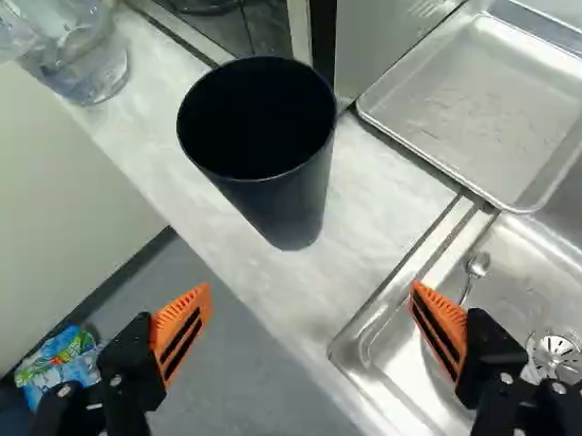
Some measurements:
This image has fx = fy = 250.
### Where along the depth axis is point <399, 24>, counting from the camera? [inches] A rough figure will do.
I'd estimate 11 inches.

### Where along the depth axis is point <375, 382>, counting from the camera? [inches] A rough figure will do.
I'd estimate 9 inches.

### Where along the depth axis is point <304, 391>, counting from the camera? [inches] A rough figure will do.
I'd estimate 36 inches.

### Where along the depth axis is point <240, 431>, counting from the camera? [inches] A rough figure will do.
I'd estimate 35 inches.

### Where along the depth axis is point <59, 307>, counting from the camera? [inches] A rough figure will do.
I'd estimate 42 inches.

